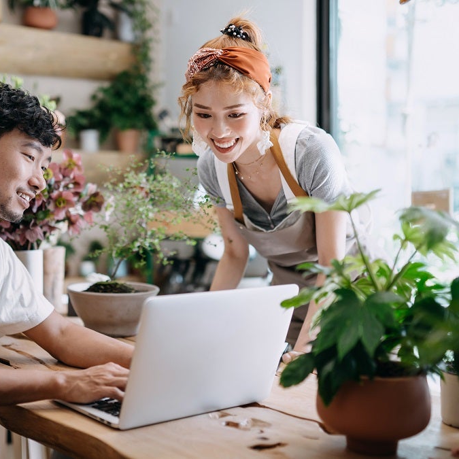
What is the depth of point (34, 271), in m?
2.041
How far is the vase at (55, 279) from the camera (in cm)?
219.9
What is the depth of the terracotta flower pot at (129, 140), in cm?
506.6
